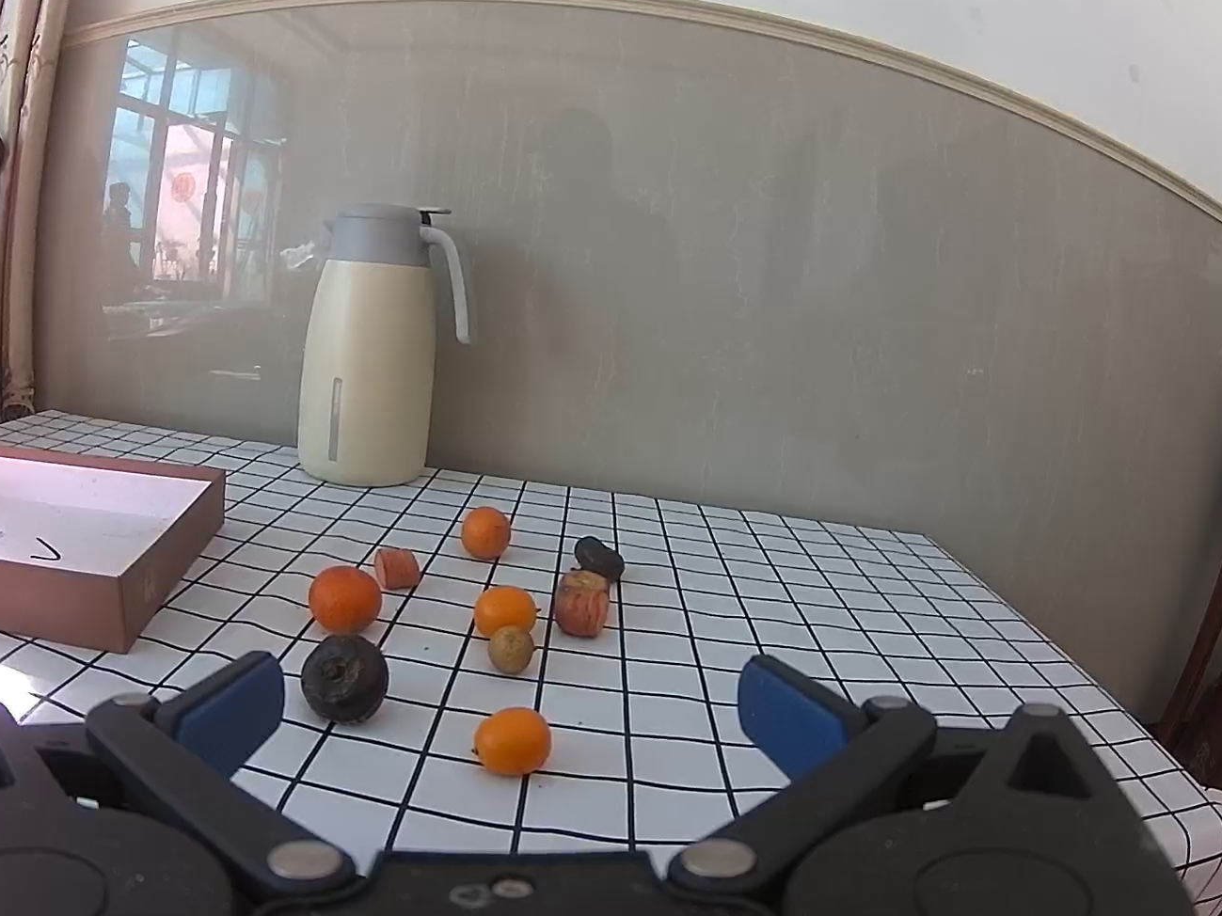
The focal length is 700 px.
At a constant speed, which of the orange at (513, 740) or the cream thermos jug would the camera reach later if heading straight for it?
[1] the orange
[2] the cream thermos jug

2

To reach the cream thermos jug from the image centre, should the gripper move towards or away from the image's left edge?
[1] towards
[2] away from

1

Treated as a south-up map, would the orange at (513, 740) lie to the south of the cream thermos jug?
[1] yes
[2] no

2

